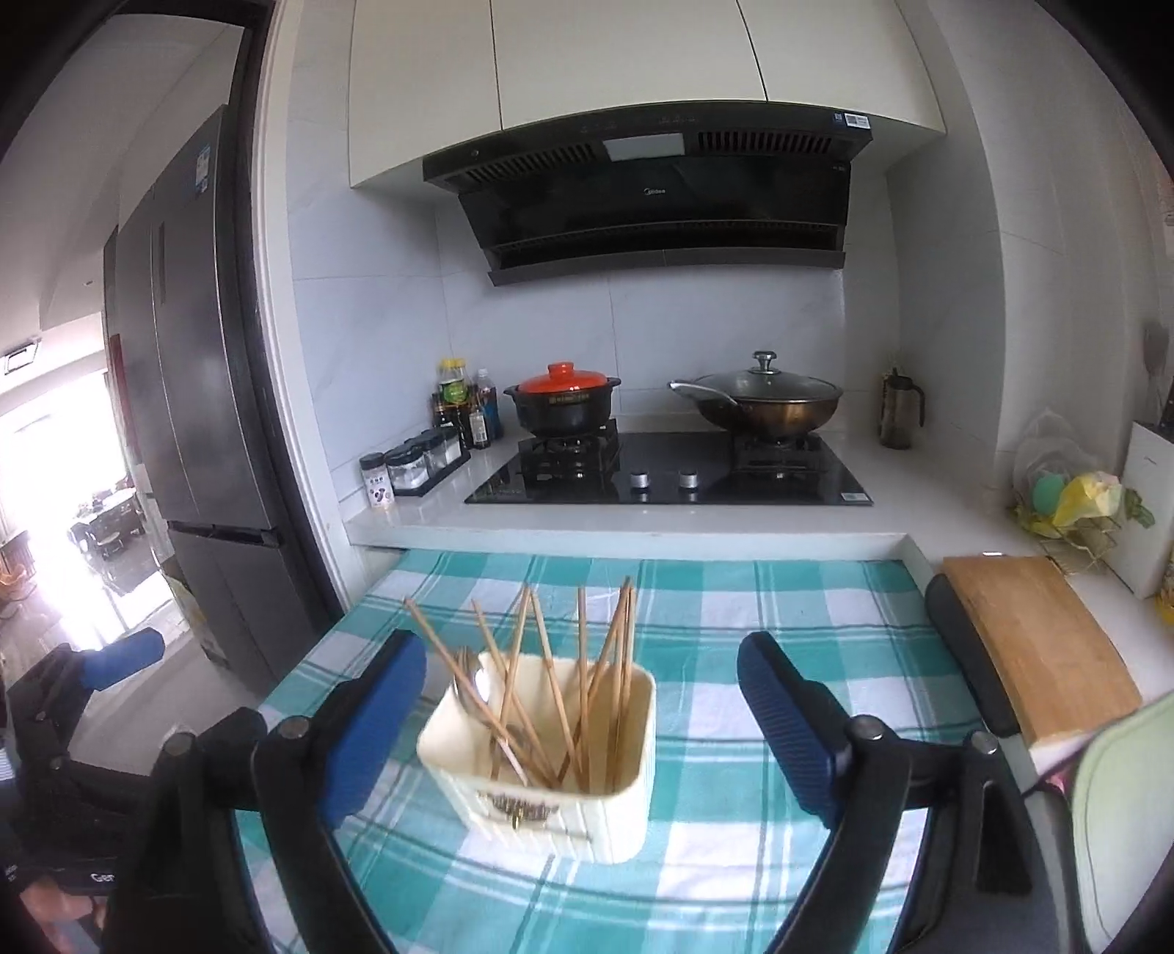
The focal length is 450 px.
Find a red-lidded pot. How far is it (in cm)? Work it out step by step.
Pixel: (565, 396)
Edge pixels: (515, 405), (612, 393)
Apparent span = √((612 − 515)² + (405 − 393)²) = 98 px
Physical span ≈ 20.5 cm
Distance from the camera = focal length × physical span / apparent span = 450 × 20.5 / 98 = 94.1 cm
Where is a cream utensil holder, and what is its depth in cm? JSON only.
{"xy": [557, 764], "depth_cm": 35.8}
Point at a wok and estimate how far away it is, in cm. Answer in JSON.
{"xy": [763, 404], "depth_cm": 72.2}
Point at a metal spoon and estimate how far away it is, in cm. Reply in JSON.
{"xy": [483, 688], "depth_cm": 35.8}
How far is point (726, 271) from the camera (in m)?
0.982
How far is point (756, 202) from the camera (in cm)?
76.2
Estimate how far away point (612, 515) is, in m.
0.744
